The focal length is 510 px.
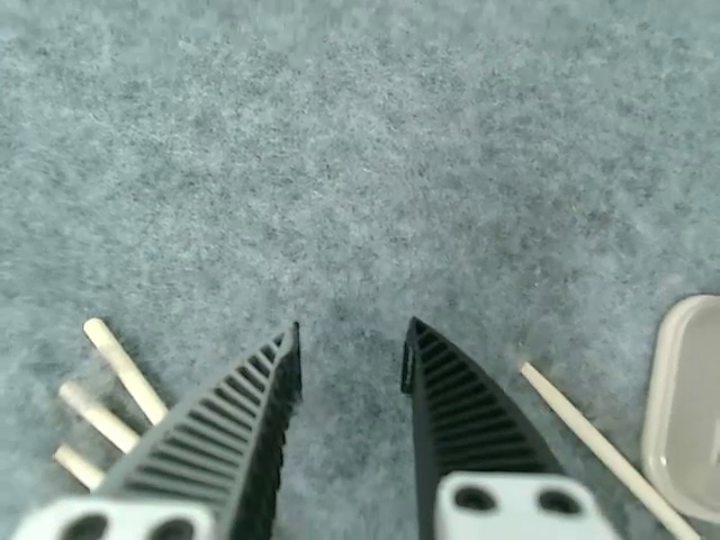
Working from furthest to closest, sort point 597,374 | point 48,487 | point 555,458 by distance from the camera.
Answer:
1. point 597,374
2. point 48,487
3. point 555,458

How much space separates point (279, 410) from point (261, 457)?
0.016 m

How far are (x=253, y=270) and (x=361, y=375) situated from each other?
4.7 centimetres

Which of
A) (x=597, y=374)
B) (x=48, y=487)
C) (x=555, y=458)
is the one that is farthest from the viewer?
(x=597, y=374)

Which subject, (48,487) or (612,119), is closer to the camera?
(48,487)

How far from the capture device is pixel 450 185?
0.172m

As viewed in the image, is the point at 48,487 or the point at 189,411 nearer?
the point at 189,411

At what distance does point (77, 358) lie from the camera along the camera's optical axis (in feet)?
0.494

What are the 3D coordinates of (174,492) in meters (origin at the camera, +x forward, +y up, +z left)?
(0.079, -0.034, 0.029)

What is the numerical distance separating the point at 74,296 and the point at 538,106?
0.543 ft

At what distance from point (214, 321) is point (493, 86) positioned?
12.5cm

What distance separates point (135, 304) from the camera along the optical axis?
15.5cm

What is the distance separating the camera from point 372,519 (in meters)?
0.153

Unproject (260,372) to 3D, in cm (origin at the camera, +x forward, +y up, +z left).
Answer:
(11.1, -2.2, 2.2)

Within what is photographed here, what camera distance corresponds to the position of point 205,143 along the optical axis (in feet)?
0.545

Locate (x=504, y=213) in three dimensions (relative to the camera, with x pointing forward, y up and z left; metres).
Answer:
(0.173, 0.020, -0.049)

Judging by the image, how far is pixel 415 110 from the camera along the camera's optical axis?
0.176 metres

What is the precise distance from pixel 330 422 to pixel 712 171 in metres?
0.162

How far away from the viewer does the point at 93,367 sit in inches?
5.94

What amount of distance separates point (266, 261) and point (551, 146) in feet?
0.350

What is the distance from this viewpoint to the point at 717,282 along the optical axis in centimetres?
17.7

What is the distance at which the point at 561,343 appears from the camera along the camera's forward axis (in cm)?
16.7

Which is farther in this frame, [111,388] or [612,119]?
[612,119]
